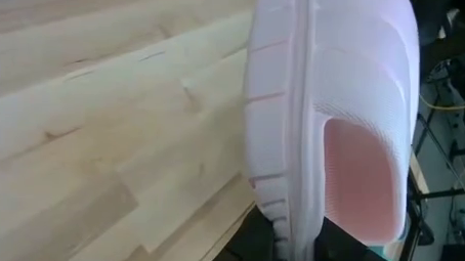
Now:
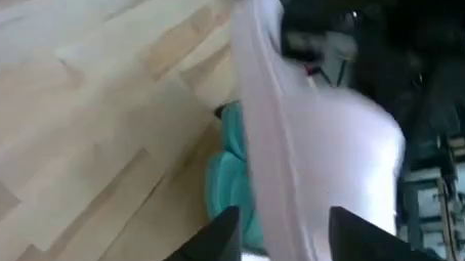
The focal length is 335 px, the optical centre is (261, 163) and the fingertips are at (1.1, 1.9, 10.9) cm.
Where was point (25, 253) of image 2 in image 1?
[134, 252]
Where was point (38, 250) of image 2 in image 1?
[145, 251]
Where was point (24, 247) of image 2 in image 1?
[135, 245]
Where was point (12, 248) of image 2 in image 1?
[126, 245]
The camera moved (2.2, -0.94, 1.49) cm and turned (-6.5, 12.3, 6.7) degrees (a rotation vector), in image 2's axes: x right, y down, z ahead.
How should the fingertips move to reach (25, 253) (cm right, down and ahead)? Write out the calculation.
Same point in image 1: (134, 252)
Lens distortion: small, but the shift is too small to rely on once the turn is undone
Depth ≈ 27.1 cm
Right of the camera ≈ -19.4 cm
Down from the camera ≈ 7.4 cm
From the fingertips = (right, down, depth) - fingertips = (-19.4, 7.4, 27.1) - (1.1, 1.9, 10.9) = (-20.5, 5.5, 16.2) cm
Between the fingers? no
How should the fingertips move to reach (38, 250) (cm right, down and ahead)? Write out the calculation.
Same point in image 1: (145, 251)
Lens distortion: small, but the shift is too small to rely on once the turn is undone
Depth ≈ 28.0 cm
Right of the camera ≈ -18.9 cm
Down from the camera ≈ 7.4 cm
From the fingertips = (right, down, depth) - fingertips = (-18.9, 7.4, 28.0) - (1.1, 1.9, 10.9) = (-20.0, 5.5, 17.1) cm
Between the fingers? no
